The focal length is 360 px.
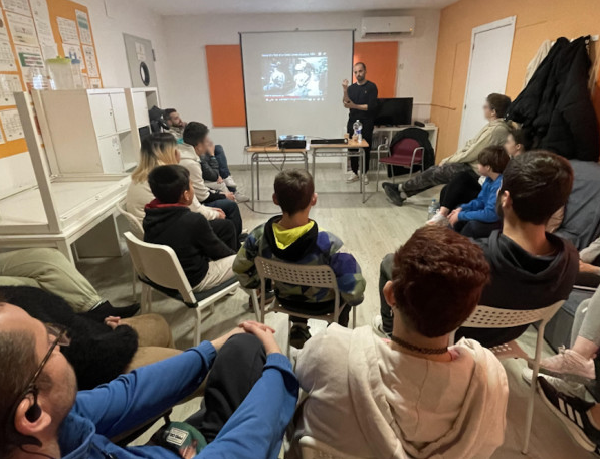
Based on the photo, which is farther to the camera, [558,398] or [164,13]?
[164,13]

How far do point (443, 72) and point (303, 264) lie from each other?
5.65 metres

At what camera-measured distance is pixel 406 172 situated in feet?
19.4

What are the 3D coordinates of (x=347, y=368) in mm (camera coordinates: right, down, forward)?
(100, 293, 755)

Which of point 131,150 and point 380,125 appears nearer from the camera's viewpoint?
point 131,150

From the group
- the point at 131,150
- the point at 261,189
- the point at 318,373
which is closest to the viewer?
the point at 318,373

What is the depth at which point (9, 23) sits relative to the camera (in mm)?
2587

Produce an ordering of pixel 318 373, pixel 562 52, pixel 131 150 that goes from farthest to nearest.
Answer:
pixel 131 150
pixel 562 52
pixel 318 373

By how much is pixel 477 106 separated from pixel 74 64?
4.71 metres

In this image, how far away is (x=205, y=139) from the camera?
3387mm

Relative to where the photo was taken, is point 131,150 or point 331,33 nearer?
point 131,150

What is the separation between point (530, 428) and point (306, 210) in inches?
52.9

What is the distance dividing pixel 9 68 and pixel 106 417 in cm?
282

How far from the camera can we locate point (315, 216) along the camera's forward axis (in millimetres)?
4141

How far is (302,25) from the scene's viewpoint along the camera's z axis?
19.4ft

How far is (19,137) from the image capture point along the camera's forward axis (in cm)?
265

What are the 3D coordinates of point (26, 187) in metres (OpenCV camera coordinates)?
(-2.04, -0.32, 2.67)

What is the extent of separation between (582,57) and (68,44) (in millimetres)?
4427

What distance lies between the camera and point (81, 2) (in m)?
3.59

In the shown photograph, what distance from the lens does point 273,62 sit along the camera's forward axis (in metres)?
6.07

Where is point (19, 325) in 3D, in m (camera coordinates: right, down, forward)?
(-0.46, 0.16, 0.59)

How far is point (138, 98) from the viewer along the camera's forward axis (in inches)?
146

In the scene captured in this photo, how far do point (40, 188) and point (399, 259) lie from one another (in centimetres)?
189
